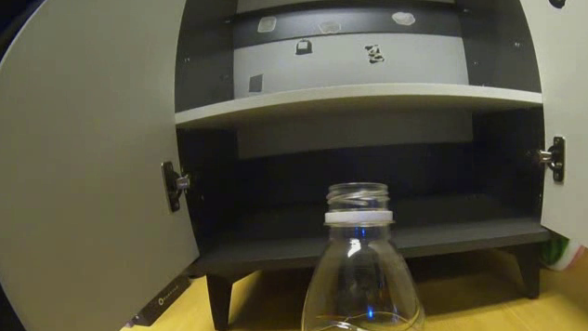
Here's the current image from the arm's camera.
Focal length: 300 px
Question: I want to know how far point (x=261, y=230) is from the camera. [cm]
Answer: 41.8 centimeters

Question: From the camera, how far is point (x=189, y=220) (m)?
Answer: 0.342 meters

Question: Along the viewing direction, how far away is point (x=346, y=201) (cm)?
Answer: 12.1 centimeters

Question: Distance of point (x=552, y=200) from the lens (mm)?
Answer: 252 millimeters

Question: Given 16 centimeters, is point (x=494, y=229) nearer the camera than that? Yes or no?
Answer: No

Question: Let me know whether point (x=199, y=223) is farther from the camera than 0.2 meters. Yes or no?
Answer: Yes

